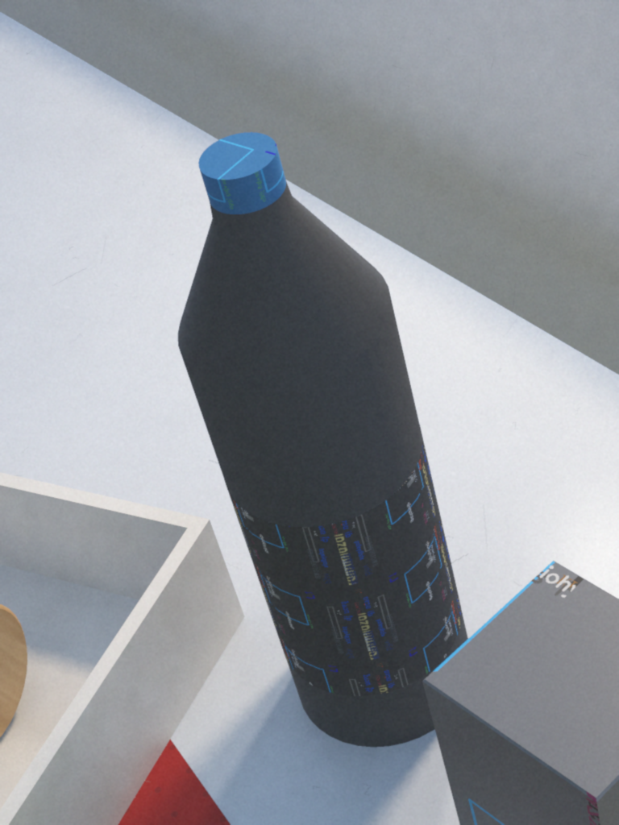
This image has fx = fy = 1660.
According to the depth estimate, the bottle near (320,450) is six hundred fifty-nine millimetres from the camera.
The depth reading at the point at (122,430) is nine hundred ninety-eight millimetres.
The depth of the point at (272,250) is six hundred twenty-three millimetres.
